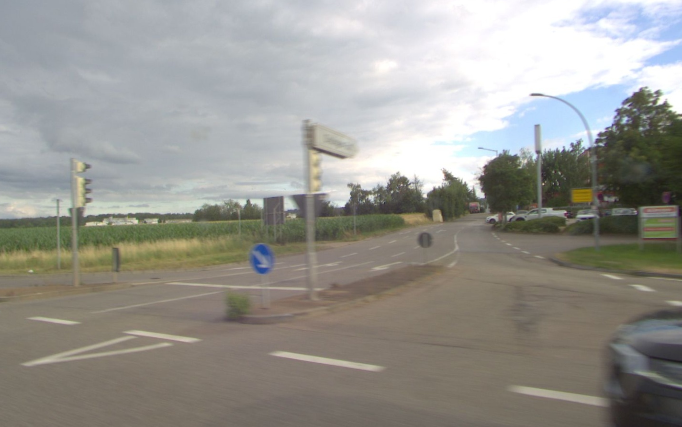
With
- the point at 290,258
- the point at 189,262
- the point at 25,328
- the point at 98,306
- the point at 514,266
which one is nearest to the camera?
the point at 25,328

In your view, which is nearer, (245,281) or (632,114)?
(245,281)

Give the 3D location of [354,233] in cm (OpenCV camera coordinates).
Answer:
(127, 186, 4482)

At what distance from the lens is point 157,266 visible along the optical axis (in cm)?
2193

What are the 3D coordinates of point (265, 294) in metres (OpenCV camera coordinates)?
(-2.03, 2.06, 12.41)

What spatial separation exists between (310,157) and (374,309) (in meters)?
3.37

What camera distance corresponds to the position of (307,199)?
10.1 metres

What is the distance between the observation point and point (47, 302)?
36.8 feet

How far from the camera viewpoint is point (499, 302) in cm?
1069

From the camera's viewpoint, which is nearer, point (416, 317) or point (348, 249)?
point (416, 317)

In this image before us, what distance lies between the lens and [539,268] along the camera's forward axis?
1858cm

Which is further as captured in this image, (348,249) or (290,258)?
(348,249)

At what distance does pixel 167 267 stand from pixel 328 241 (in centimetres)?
2231

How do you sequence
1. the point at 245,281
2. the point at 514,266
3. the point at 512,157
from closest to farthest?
the point at 245,281 < the point at 514,266 < the point at 512,157

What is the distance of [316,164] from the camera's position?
10.4m

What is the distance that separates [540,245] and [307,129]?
2749cm

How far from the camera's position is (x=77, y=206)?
1373 centimetres

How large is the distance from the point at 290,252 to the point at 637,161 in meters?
25.9

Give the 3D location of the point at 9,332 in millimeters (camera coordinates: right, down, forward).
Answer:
(-5525, 1906, 7469)

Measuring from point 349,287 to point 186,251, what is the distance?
17.2 metres

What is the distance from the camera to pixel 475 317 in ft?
28.9

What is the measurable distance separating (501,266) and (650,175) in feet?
77.0

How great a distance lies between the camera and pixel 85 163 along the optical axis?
13.9 m
